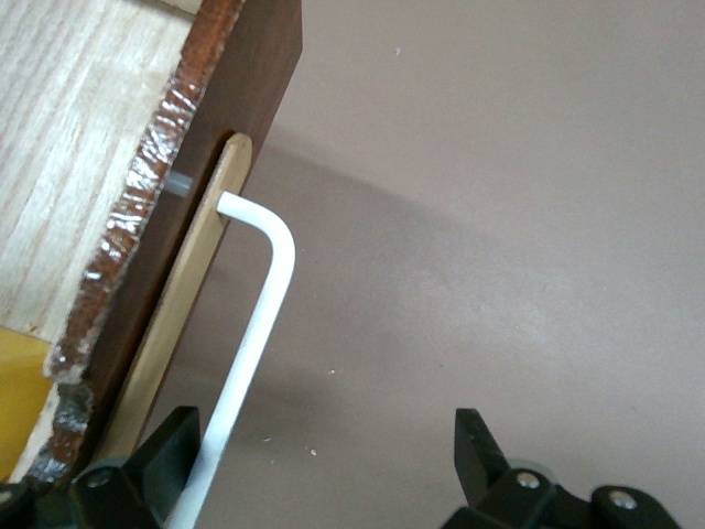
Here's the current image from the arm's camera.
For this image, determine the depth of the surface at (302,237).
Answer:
29.8 cm
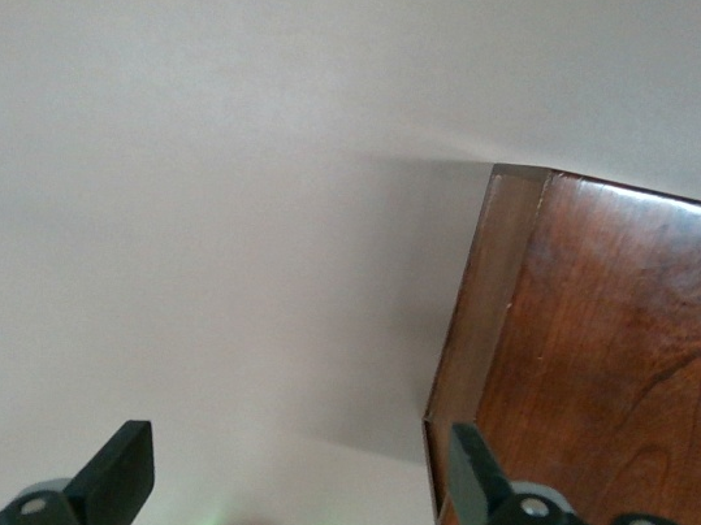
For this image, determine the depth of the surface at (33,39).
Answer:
60.1 cm
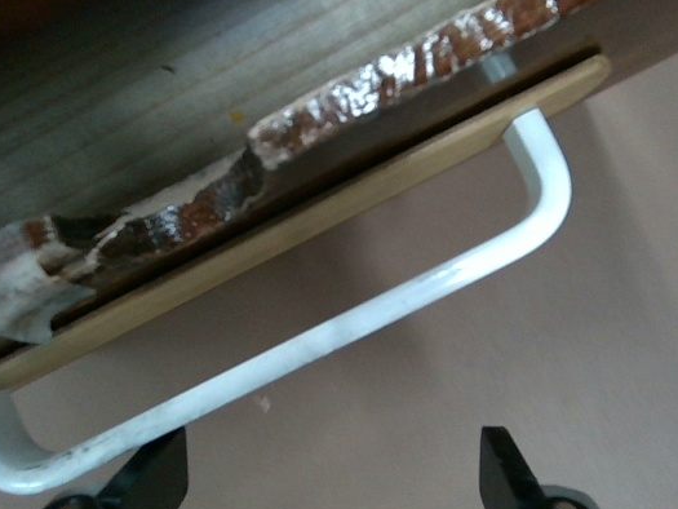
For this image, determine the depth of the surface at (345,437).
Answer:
26.8 cm
